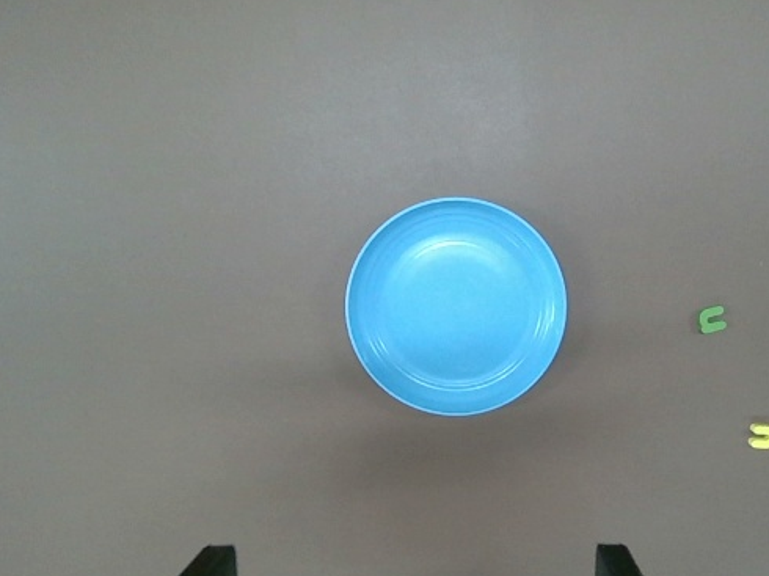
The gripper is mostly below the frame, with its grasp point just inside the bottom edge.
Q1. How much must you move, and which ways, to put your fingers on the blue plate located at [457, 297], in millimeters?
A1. right: 10; up: 56; forward: 404

